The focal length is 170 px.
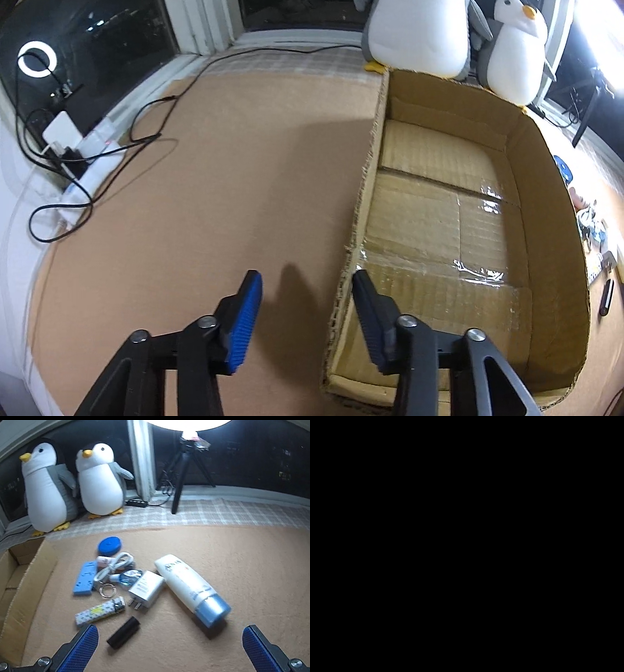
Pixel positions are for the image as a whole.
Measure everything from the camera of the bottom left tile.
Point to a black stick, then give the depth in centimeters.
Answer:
(123, 632), 20.0 centimeters

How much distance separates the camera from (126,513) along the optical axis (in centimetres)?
46.8

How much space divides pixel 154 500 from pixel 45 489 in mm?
326

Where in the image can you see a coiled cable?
[116, 564]

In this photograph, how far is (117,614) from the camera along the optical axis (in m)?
0.237

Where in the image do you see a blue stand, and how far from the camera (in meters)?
(84,578), 0.292 meters

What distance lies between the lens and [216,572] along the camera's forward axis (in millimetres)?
276

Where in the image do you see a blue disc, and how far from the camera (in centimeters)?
(109, 545), 34.5 centimeters

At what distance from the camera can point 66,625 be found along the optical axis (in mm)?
227

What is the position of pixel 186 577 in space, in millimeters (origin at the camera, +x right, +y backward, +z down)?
(45, -241, 45)

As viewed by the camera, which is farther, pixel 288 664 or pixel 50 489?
pixel 50 489

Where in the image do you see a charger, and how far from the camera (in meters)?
(145, 590), 0.237 meters

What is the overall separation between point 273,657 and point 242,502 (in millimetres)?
506

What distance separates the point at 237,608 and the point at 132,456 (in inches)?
17.77

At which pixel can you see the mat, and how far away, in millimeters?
[267, 577], 252 millimeters

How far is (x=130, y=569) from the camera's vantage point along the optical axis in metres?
0.295

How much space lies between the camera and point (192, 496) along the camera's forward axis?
20.29 inches

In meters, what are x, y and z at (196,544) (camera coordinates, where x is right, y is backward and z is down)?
(0.082, -0.334, -0.004)

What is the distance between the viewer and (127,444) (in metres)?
0.450

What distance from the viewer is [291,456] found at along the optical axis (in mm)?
399

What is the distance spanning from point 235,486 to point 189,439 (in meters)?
0.256

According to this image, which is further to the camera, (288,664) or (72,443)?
(72,443)
